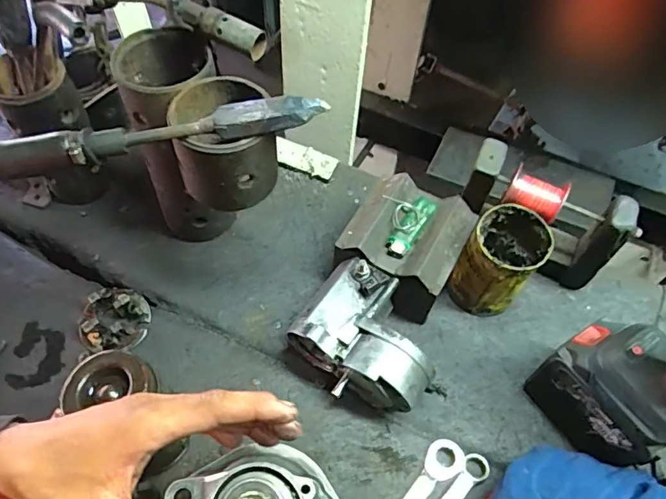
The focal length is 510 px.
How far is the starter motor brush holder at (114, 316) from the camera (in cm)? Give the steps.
Endpoints: (79, 320), (151, 320)
Actual size ≈ 8.0 cm
Size in pixels = 151 - 79 = 72 px
Distance = focal length · actual size / size in pixels = 510 · 8.0 / 72 = 56.7 cm
